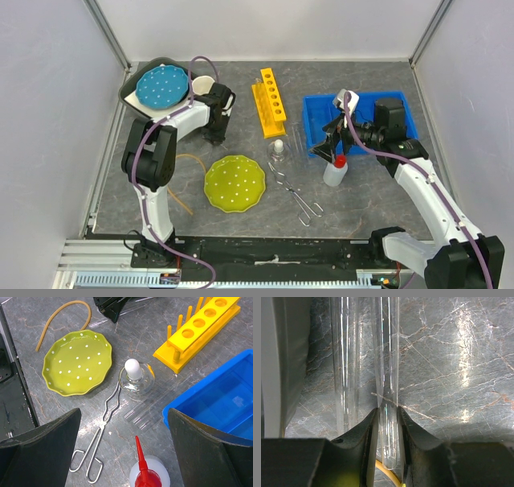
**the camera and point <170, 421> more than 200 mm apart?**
no

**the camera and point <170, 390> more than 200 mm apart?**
yes

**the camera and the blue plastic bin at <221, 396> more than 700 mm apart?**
no

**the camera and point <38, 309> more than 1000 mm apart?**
no

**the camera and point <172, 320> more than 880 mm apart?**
no

